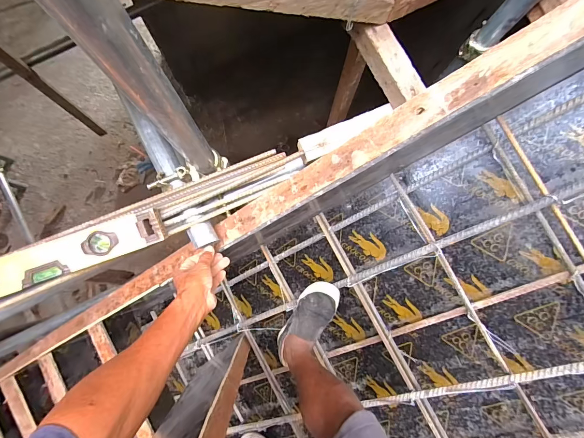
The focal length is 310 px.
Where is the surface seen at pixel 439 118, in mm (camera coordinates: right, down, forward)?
(199, -136, 420)

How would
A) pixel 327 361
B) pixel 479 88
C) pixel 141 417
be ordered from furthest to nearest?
pixel 327 361
pixel 479 88
pixel 141 417

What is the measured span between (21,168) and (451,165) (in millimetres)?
2647

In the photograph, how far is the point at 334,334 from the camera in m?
0.94

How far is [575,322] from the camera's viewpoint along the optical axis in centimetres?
67.4

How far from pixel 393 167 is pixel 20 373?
1610 mm

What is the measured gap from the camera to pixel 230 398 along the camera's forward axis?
2.107 ft

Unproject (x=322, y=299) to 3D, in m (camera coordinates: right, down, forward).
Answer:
(0.076, 0.201, 0.774)

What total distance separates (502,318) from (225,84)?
198.3cm

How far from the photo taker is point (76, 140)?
2158 mm

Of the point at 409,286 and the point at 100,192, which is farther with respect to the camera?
the point at 100,192

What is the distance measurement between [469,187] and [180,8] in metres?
1.65

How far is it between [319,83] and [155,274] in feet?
5.82

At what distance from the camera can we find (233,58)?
1.98 metres

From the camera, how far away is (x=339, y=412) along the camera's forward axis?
20.89 inches

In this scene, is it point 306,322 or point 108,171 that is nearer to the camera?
point 306,322

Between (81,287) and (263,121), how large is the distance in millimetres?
1642

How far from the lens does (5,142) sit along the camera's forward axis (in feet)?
6.75

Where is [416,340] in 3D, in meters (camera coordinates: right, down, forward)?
(0.336, 0.327, 0.834)

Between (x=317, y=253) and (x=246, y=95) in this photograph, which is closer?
(x=317, y=253)

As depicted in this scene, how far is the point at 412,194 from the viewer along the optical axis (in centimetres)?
77.5

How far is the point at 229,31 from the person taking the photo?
1.84m

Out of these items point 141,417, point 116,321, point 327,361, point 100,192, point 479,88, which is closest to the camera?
point 141,417
